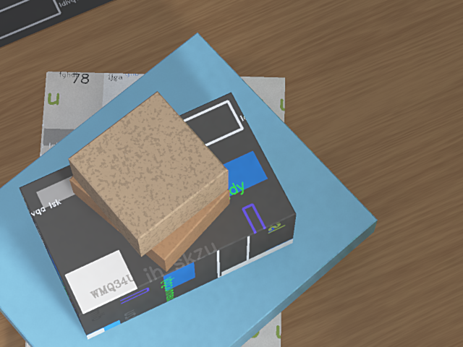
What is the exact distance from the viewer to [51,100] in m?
0.954

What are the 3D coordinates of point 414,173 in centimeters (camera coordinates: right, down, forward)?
(12.0, 0.0, 95.3)

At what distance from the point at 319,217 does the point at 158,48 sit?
175 mm

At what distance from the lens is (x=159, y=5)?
99.5 cm

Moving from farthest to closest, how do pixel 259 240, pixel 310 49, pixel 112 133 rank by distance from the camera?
pixel 310 49, pixel 259 240, pixel 112 133

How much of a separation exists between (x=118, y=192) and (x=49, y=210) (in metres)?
0.072

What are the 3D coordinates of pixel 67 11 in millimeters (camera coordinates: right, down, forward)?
(-223, -221, 1974)

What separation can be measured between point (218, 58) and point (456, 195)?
0.589 feet

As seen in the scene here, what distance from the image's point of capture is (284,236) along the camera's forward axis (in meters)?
0.869

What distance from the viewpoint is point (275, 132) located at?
918 millimetres

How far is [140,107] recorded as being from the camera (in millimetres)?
800

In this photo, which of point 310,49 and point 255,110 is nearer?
point 255,110

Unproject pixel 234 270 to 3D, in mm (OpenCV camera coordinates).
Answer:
(2, 59, 886)

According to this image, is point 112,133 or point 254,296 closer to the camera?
point 112,133

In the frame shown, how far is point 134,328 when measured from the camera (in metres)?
0.874

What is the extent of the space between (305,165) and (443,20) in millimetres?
162

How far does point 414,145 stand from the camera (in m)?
0.960

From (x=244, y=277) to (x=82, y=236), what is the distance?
110 mm

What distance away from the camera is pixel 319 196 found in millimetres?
903

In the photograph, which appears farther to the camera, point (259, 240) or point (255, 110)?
point (255, 110)

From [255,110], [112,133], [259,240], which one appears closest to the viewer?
[112,133]

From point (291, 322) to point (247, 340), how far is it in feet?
0.116

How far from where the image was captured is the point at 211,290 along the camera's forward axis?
0.882m
